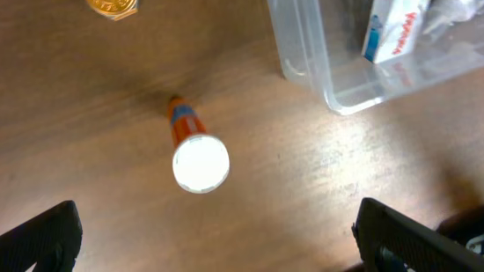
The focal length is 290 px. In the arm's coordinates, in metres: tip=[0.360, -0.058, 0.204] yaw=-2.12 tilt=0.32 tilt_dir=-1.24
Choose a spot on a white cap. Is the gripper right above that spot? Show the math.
White cap: at (201, 158)
Where the gripper would land: (192, 143)
Error right in the picture ~ 0.004 m
Error up in the picture ~ -0.009 m
Picture right, in the arm's axes = (cos(yaw), sin(yaw)) = (cos(-2.12), sin(-2.12)) = (-0.522, -0.853)
Picture up, in the arm's axes = (-sin(yaw), cos(yaw)) = (0.853, -0.522)
Move = error right * picture right + error up * picture up = 0.004 * (-0.522, -0.853) + (-0.009) * (0.853, -0.522) = (-0.010, 0.001) m
Goal = tip + move = (0.360, -0.058) + (-0.010, 0.001) = (0.350, -0.057) m
Distance to move = sqrt((-0.010)**2 + 0.001**2) = 0.010 m
Lined up (within 0.02 m)? 0.010 < 0.02, so yes
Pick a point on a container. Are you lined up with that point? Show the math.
Container: at (326, 8)
Where the gripper would land: (192, 143)
Error right in the picture ~ 0.162 m
Error up in the picture ~ 0.101 m
Picture right, in the arm's axes = (cos(yaw), sin(yaw)) = (cos(-2.12), sin(-2.12)) = (-0.522, -0.853)
Picture up, in the arm's axes = (-sin(yaw), cos(yaw)) = (0.853, -0.522)
Move = error right * picture right + error up * picture up = 0.162 * (-0.522, -0.853) + 0.101 * (0.853, -0.522) = (0.002, -0.191) m
Goal = tip + move = (0.360, -0.058) + (0.002, -0.191) = (0.362, -0.249) m
Distance to move = sqrt(0.002**2 + (-0.191)**2) = 0.191 m
Lined up (within 0.02 m)? 0.191 >= 0.02, so no
